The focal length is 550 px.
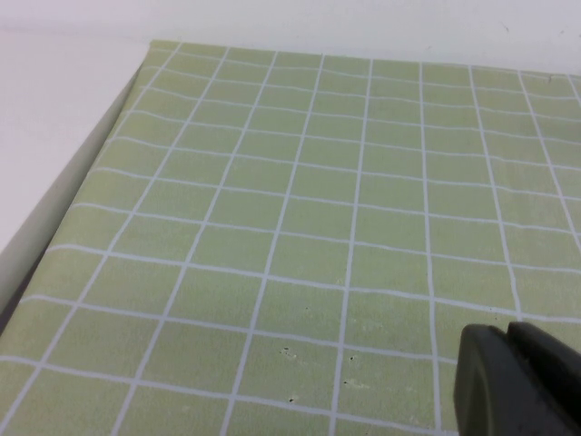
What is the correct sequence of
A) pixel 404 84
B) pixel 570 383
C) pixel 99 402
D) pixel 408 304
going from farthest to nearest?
pixel 404 84, pixel 408 304, pixel 99 402, pixel 570 383

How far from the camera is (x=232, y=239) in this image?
0.376 meters

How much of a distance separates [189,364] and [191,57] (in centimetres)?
38.8

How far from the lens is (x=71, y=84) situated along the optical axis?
534 millimetres

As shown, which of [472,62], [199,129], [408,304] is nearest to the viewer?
[408,304]

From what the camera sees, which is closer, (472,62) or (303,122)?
(303,122)

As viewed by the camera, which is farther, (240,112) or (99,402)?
(240,112)

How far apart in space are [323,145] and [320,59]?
0.558ft

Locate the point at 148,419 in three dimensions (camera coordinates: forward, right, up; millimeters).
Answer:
(275, -69, -97)

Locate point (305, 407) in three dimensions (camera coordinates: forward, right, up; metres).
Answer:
(0.282, 0.009, -0.093)

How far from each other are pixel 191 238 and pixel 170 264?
27mm

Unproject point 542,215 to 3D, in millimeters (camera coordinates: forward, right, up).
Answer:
(402, 186, 7)

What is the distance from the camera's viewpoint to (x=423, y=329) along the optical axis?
0.321m

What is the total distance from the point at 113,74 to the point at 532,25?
42.9 centimetres

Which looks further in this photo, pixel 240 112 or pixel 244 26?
pixel 244 26

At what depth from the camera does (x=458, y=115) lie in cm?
51.0

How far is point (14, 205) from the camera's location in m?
0.393

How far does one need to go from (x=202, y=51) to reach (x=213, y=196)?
0.256 meters

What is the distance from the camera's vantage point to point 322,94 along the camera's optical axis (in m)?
0.537

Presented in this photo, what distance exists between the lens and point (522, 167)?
1.473ft

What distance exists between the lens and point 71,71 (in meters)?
0.554

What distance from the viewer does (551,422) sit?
75mm

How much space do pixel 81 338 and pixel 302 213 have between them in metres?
0.171
